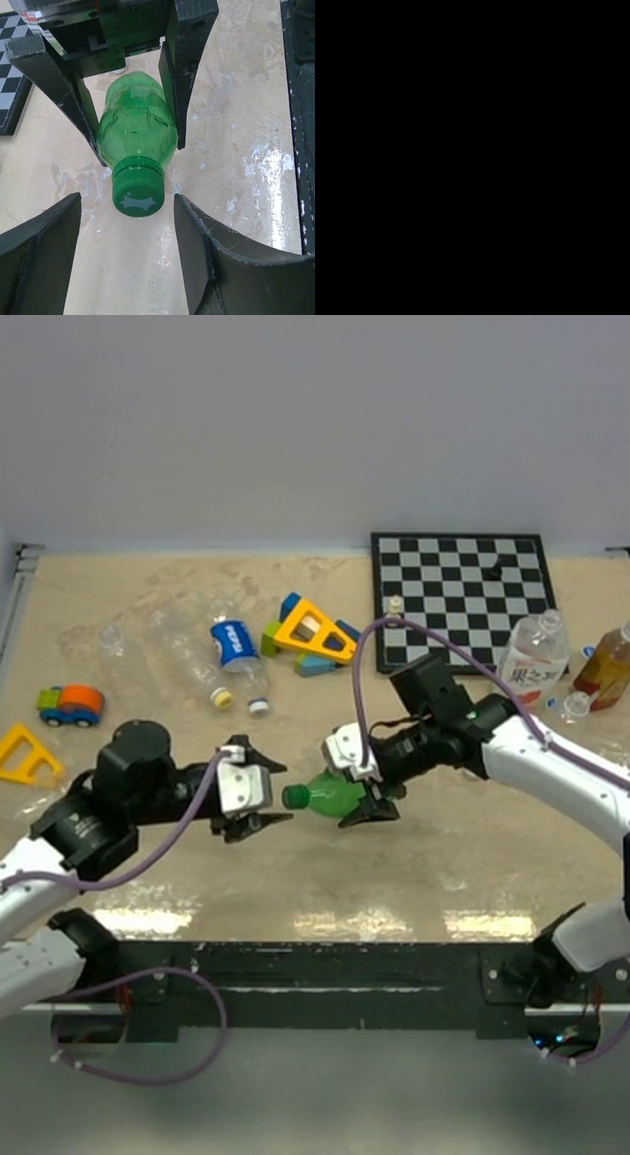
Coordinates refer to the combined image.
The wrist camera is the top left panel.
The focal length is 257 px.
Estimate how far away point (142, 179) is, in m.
0.135
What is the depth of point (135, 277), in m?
0.302
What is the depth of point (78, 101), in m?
0.173
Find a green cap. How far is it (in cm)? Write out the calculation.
Position in the image: (138, 190)
Edge pixels: (137, 156), (139, 216)
Size in pixels = √((139 - 137)² + (216 - 156)²) = 60 px
Real size ≈ 3.5 cm
Distance from the camera = focal length × real size / size in pixels = 257 × 3.5 / 60 = 15.0 cm
